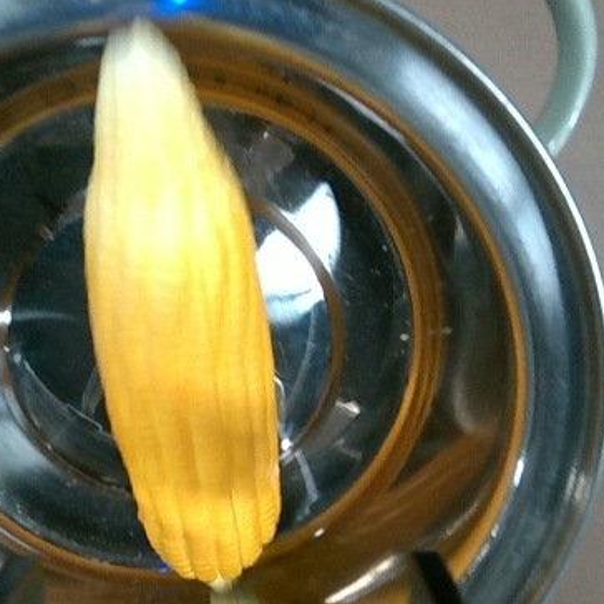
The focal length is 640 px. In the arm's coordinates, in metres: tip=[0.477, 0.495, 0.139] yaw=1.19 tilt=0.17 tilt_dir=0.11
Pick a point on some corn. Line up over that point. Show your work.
Corn: pixel (180, 329)
Going straight down, the gripper lands at: (225, 500)
Gap right in the picture ~ -0.010 m
Gap up in the picture ~ 0.057 m
Picture right, in the arm's axes = (cos(yaw), sin(yaw)) = (cos(1.19), sin(1.19)) = (0.372, 0.928)
Picture up, in the arm's axes = (-sin(yaw), cos(yaw)) = (-0.928, 0.372)
Move = gap right * picture right + gap up * picture up = -0.010 * (0.372, 0.928) + 0.057 * (-0.928, 0.372) = (-0.057, 0.012) m
New position = tip + move = (0.477, 0.495) + (-0.057, 0.012) = (0.420, 0.507) m
Length of the move = sqrt((-0.057)**2 + 0.012**2) = 0.058 m
Already lined up (within 0.02 m)? 0.058 >= 0.02, so no
